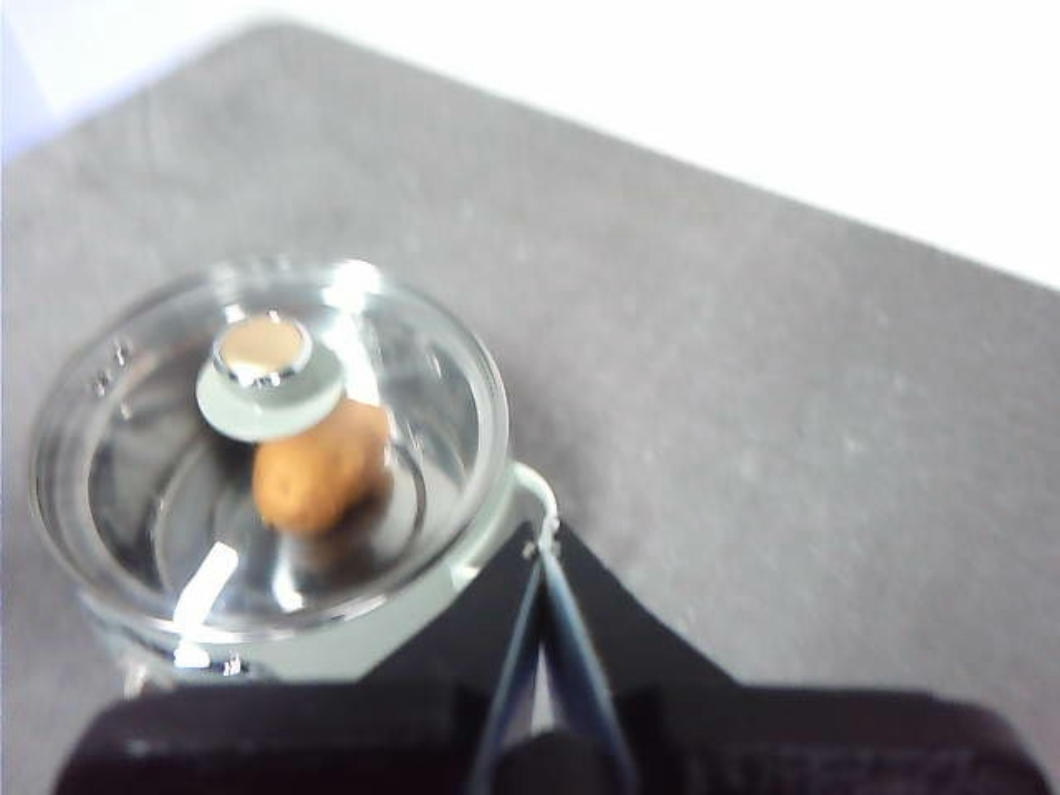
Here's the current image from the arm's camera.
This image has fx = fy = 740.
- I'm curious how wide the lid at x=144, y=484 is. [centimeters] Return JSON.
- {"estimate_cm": 23.1}
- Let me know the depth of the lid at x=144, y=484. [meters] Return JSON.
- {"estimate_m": 0.435}
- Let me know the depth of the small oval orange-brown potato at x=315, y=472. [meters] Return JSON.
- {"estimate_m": 0.428}
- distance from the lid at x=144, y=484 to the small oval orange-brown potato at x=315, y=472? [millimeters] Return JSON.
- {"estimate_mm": 101}
